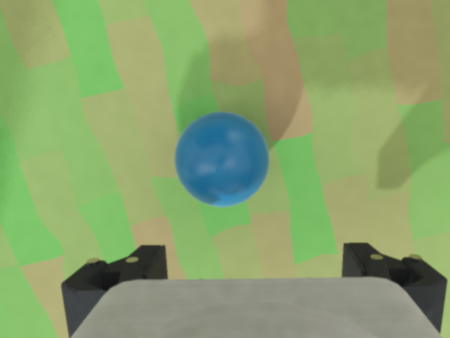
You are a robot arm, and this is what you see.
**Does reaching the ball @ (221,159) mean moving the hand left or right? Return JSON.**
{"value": "left"}

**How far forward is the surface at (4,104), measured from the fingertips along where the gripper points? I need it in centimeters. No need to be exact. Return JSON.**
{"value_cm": 3}

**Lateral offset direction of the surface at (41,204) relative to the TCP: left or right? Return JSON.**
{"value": "left"}

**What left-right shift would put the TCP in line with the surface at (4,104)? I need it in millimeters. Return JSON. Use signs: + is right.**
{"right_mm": -123}

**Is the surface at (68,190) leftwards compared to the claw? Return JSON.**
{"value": true}

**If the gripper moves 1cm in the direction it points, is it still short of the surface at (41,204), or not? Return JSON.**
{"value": true}

